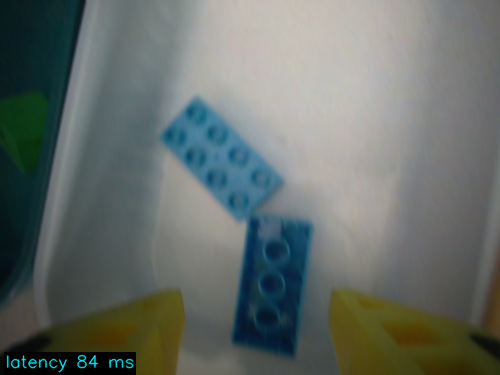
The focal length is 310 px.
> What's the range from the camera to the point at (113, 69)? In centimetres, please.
Approximately 13.6 centimeters.
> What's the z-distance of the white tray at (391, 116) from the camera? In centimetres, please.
Approximately 16.5 centimeters.
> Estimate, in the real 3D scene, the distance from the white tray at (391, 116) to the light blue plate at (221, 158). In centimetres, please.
Approximately 9.4 centimeters.
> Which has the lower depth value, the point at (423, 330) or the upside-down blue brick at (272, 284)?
The point at (423, 330).
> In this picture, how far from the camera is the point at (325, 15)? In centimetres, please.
Approximately 17.4 centimeters.
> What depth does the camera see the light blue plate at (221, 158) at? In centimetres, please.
Approximately 15.8 centimeters.
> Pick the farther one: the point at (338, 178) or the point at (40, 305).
The point at (338, 178).
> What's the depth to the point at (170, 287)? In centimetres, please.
Approximately 18.0 centimeters.
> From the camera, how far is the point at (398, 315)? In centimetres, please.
Approximately 7.2 centimeters.
